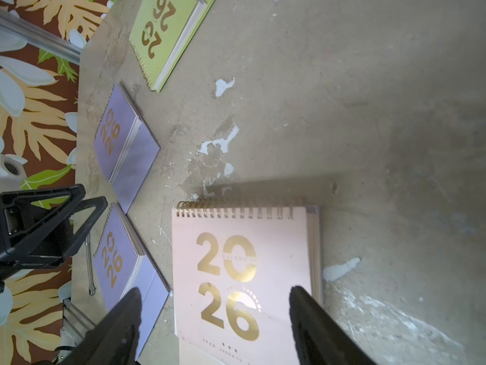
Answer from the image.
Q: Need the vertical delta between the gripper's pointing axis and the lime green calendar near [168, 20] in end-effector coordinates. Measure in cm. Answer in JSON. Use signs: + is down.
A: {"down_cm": -15.5}
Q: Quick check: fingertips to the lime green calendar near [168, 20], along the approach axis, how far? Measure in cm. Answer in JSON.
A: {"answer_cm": 32.6}
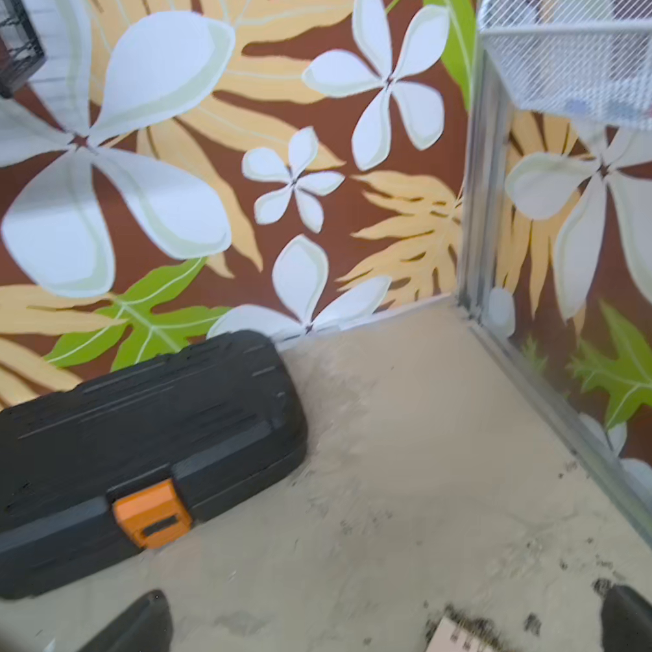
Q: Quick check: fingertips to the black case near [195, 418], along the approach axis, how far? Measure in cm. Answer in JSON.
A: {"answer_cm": 22.1}
